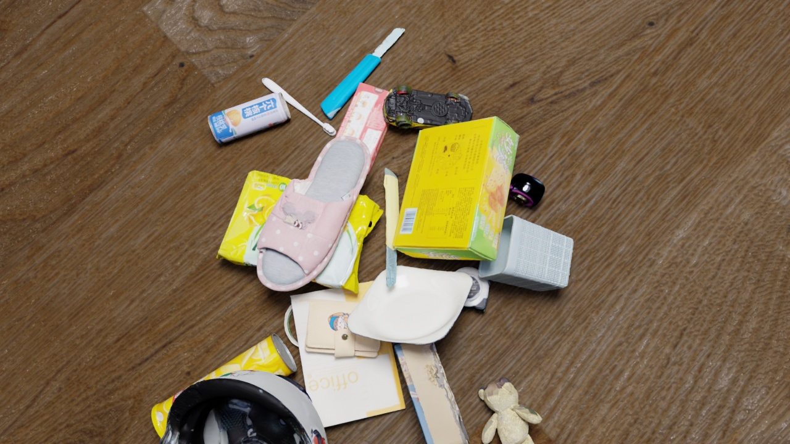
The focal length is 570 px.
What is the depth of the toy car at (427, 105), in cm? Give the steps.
Opposite edges: (383, 107), (472, 107)
Real span across the view ≈ 15.3 cm
Span in the image = 472 - 383 = 89 px
Distance from the camera = focal length × real span / span in the image = 570 × 15.3 / 89 = 98.0 cm
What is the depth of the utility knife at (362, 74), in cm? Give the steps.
Opposite edges: (397, 28), (324, 113)
Real span across the view ≈ 20.3 cm
Span in the image = √((397 - 324)² + (113 - 28)²) = 112 px
Distance from the camera = focal length × real span / span in the image = 570 × 20.3 / 112 = 103.3 cm
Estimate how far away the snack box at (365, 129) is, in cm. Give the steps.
Opposite edges: (362, 82), (372, 166)
Real span across the view ≈ 14.7 cm
Span in the image = √((372 - 362)² + (166 - 82)²) = 85 px
Distance from the camera = focal length × real span / span in the image = 570 × 14.7 / 85 = 98.6 cm
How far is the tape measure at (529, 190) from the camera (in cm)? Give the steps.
Opposite edges: (510, 184), (543, 196)
Real span across the view ≈ 5.7 cm
Span in the image = √((543 - 510)² + (196 - 184)²) = 35 px
Distance from the camera = focal length × real span / span in the image = 570 × 5.7 / 35 = 92.8 cm
